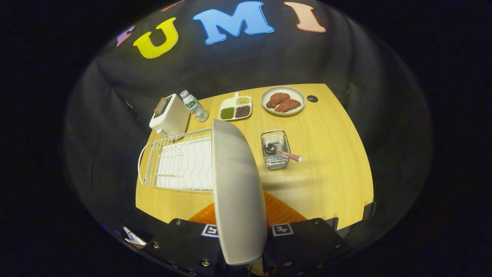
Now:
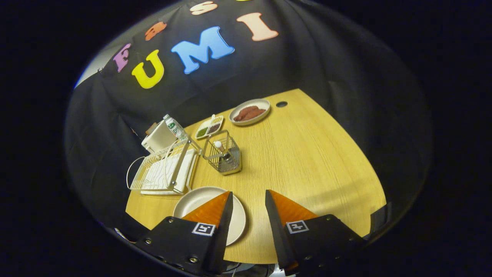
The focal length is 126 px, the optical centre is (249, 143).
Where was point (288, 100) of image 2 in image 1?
[317, 95]
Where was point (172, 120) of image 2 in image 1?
[192, 99]
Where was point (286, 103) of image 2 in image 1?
[316, 98]
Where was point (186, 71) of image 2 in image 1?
[207, 41]
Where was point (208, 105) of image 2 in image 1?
[228, 81]
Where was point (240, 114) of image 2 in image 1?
[272, 101]
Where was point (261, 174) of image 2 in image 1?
[305, 170]
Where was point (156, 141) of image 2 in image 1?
[169, 121]
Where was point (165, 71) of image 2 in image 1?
[179, 39]
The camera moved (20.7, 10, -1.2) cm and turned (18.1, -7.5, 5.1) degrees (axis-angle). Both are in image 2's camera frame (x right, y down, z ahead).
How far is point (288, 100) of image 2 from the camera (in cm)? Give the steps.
In image 1: (317, 95)
Lens distortion: too large to triangulate
Depth by eye ≈ 58.1 cm
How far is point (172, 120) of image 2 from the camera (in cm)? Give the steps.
In image 1: (192, 99)
Lens distortion: too large to triangulate
Depth by eye ≈ 55.3 cm
